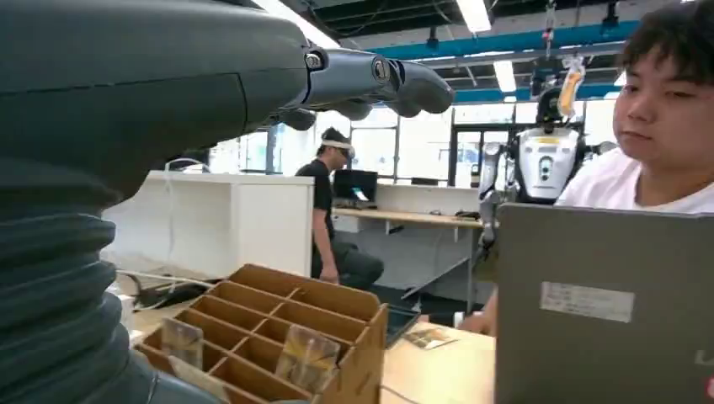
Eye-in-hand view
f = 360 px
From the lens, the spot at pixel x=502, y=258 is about thirty-three centimetres away.
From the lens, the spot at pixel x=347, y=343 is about thirty-one centimetres away.
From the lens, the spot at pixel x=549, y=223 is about thirty-one centimetres away.
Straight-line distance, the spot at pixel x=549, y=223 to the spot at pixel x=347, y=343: twenty centimetres.
